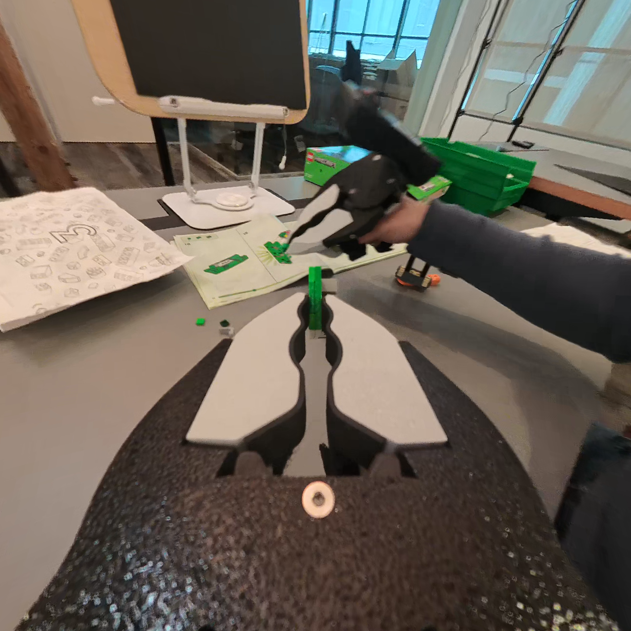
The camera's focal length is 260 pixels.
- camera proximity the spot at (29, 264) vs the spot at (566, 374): spot at (29, 264)
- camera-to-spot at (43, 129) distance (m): 1.667
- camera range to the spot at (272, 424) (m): 0.067
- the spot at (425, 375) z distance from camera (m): 0.082
